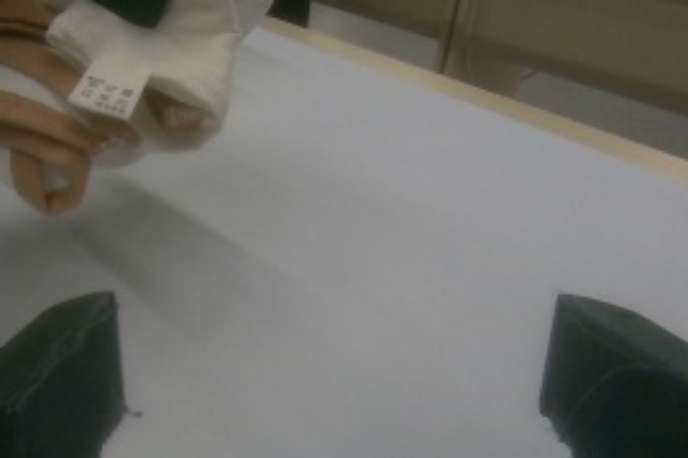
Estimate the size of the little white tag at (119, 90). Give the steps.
Actual size ≈ 1.8 cm
Endpoints: (84, 78), (140, 97)
Size in pixels = sqrt((140 - 84)^2 + (97 - 78)^2) = 59 px
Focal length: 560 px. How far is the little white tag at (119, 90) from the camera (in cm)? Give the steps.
Depth = focal length * actual size / size in pixels = 560 * 1.8 / 59 = 17.1 cm
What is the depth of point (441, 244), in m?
0.29
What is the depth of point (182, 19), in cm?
18.7
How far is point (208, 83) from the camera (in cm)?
18.3
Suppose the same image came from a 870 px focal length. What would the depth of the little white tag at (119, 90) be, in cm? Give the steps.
Depth = focal length * actual size / size in pixels = 870 * 1.8 / 59 = 26.5 cm
